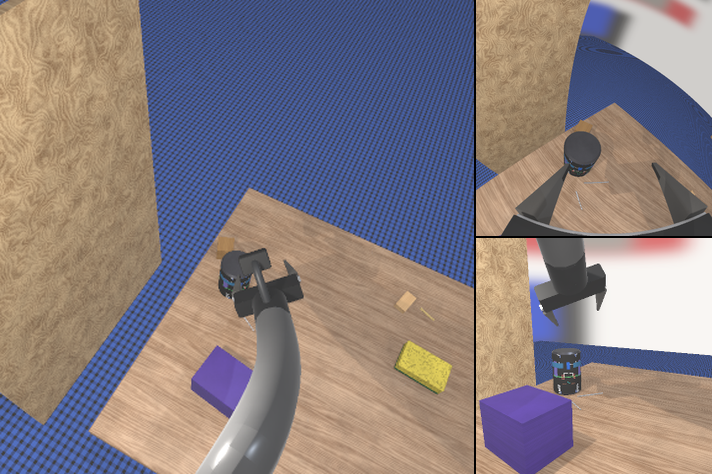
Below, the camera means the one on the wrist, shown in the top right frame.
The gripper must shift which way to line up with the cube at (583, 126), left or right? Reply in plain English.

Hmm, left.

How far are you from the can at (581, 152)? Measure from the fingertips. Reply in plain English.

0.102 m from the fingertips.

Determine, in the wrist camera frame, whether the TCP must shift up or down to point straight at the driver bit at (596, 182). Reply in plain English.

Move down in the image.

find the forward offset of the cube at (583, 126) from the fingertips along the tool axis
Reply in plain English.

About 0.212 m, forward only.

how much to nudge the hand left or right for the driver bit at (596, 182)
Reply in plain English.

0.036 m left or so.

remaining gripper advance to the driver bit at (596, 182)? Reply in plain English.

Roughly 0.124 m.

